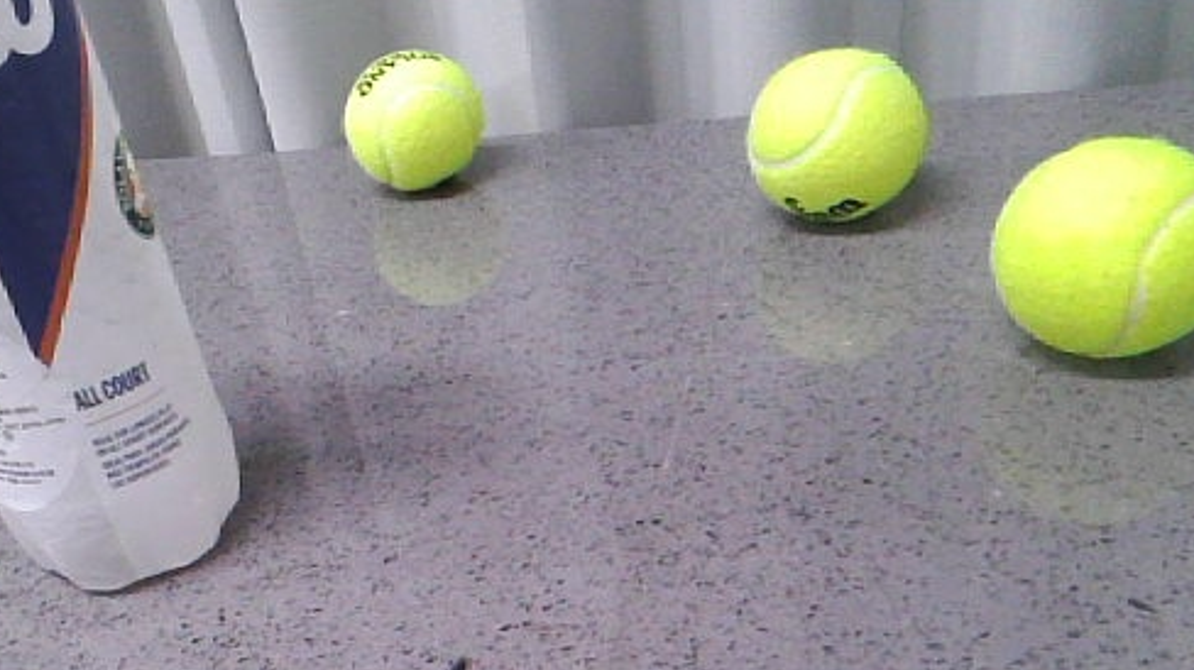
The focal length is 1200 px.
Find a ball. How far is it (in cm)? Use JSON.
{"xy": [1104, 231], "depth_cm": 35.0}
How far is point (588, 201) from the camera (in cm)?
56.2
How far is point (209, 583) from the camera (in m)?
0.37
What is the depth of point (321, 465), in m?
0.41
